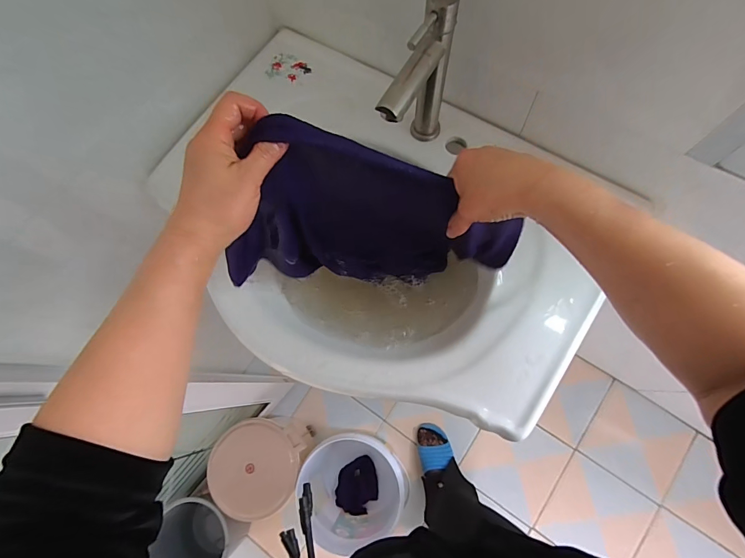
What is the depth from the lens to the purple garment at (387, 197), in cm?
39.8
